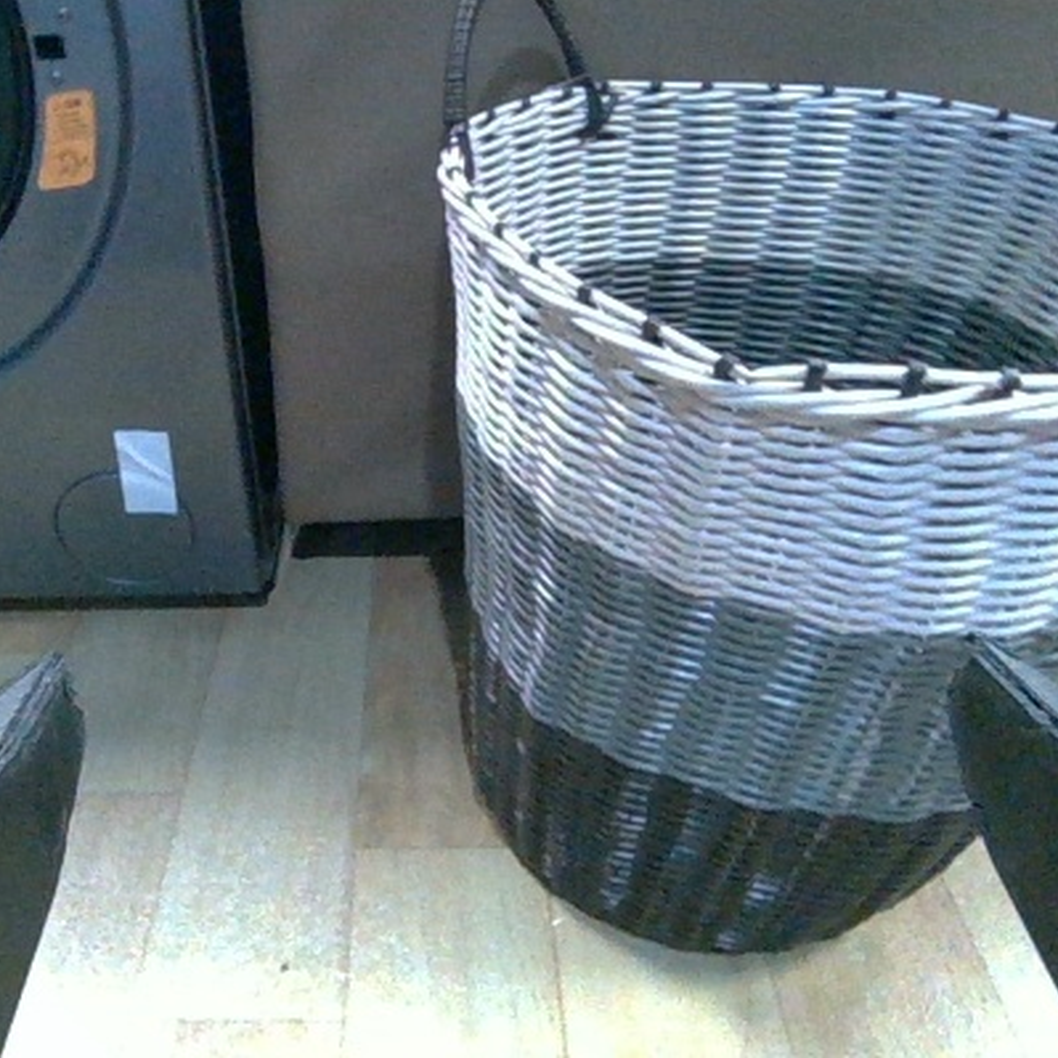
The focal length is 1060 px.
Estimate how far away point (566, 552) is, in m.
0.51
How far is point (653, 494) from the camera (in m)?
0.46
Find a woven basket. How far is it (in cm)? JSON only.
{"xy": [749, 529], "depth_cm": 43.9}
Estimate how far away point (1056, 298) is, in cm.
64.0
